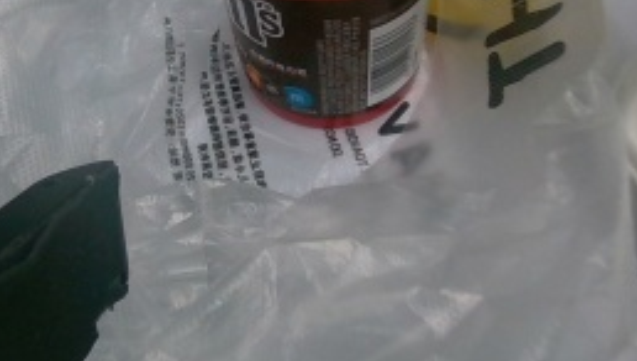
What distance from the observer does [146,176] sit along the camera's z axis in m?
0.173

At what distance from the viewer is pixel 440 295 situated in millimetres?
118

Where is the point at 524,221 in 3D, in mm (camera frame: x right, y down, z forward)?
(47, 9, 121)

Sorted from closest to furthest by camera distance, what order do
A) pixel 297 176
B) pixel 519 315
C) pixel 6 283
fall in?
pixel 6 283
pixel 519 315
pixel 297 176

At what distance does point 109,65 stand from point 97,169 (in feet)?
0.401

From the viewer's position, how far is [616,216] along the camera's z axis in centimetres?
10.4

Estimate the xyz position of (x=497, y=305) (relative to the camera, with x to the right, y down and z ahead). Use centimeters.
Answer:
(3.7, 2.5, 11.0)

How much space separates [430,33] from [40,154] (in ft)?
0.436

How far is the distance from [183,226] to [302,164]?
5.0 cm

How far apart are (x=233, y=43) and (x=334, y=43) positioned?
0.068 m

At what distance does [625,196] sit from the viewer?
107mm

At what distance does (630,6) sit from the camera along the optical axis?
20.2 centimetres

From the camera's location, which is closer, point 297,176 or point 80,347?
point 80,347

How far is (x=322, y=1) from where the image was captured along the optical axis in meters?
0.131

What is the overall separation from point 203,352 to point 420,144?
94 millimetres

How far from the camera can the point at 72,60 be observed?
19.5cm

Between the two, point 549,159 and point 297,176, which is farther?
point 297,176

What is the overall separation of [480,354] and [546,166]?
4.7cm

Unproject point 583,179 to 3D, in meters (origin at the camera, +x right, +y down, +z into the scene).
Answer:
(0.057, 0.000, 0.114)

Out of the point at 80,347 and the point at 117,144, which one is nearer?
the point at 80,347

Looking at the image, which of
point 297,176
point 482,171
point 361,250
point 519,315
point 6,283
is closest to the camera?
point 6,283

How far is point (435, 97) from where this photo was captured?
0.182 m

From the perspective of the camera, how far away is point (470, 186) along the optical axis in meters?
0.148
